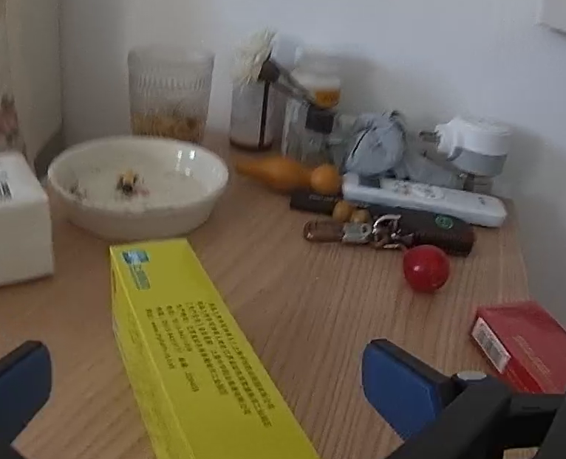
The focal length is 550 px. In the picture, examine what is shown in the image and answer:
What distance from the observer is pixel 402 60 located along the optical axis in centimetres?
51.0

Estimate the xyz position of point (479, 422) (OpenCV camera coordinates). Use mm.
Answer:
(31, 29, 76)

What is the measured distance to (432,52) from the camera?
49.8 cm

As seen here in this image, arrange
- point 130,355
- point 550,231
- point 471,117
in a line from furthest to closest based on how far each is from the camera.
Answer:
point 550,231
point 471,117
point 130,355

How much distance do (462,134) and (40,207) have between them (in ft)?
1.162

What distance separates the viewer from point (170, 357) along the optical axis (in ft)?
0.655

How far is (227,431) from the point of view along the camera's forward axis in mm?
171

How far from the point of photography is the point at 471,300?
35.2 cm

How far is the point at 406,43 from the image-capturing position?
0.501 meters

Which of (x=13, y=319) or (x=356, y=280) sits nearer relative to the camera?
(x=13, y=319)

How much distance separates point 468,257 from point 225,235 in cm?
18.4

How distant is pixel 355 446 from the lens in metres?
0.236

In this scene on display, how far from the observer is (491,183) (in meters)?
0.489

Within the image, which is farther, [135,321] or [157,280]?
[157,280]

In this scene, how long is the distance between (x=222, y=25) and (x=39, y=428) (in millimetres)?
444

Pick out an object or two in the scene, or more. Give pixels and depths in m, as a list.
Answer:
- yellow box (199, 373): 0.194 m

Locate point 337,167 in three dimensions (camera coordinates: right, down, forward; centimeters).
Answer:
(4.7, -5.2, 46.7)

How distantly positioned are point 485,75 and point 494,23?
0.052 m
